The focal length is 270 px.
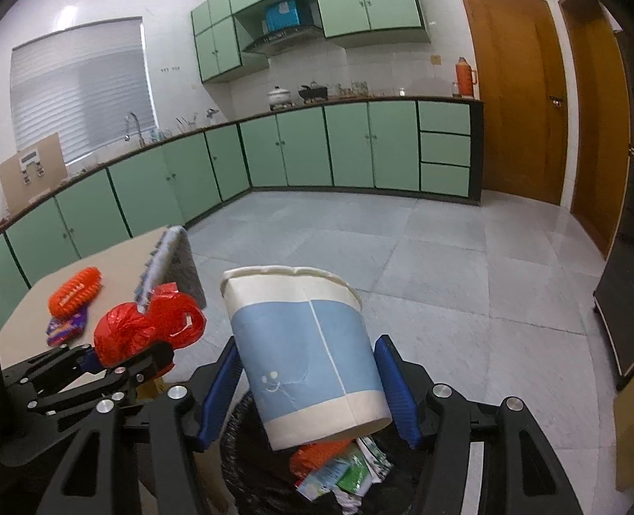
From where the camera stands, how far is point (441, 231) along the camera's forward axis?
4.636 feet

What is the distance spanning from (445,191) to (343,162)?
83.8 cm

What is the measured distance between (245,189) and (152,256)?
2.33 metres

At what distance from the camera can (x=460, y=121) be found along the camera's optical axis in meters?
1.44

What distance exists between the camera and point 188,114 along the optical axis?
2.30 meters

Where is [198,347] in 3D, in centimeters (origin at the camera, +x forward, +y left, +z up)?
(88.5, 44.7, -33.5)

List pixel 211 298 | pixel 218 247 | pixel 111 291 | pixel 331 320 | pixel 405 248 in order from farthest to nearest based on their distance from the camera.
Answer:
pixel 218 247 > pixel 405 248 > pixel 211 298 > pixel 111 291 > pixel 331 320

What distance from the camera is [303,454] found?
0.40 meters

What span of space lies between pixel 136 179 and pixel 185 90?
1415 millimetres

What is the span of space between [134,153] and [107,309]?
5.821ft

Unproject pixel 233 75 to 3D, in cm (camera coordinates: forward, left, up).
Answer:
(235.7, 91.8, 207.7)

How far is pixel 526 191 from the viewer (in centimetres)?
182.5

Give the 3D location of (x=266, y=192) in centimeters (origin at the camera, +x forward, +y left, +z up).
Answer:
(254.6, 49.7, 65.2)

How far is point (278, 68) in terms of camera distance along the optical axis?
91.42 inches

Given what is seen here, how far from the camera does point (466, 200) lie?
1711 millimetres

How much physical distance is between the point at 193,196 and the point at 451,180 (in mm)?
2051

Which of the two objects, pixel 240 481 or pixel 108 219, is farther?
pixel 108 219

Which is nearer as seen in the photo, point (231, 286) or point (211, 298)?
point (231, 286)

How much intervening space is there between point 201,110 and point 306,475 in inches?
124.36

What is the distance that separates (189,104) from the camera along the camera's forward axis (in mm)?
2273

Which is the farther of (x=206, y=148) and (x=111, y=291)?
(x=206, y=148)

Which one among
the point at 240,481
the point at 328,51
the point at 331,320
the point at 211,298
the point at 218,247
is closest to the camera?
the point at 331,320

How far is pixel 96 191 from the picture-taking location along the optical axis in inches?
50.22
